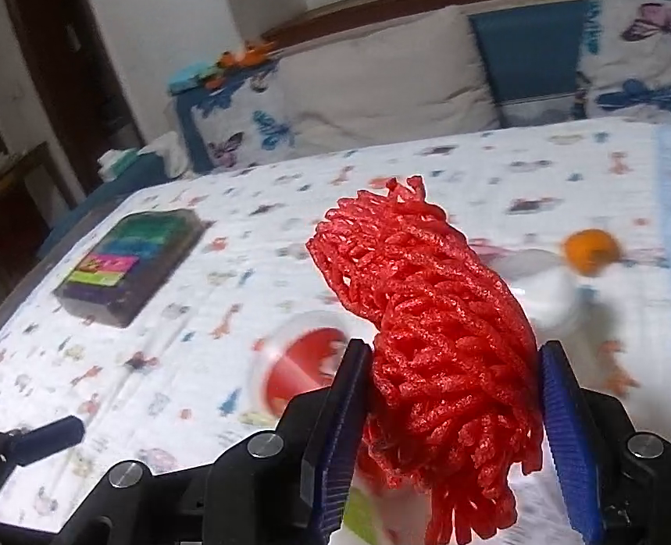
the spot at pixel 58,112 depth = 2543 millimetres
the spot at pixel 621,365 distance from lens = 280 millimetres
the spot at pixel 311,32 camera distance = 1666 millimetres
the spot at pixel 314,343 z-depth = 304 millimetres
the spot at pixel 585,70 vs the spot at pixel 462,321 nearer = the spot at pixel 462,321
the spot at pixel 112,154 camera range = 1763 millimetres
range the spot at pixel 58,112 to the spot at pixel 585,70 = 2884 millimetres
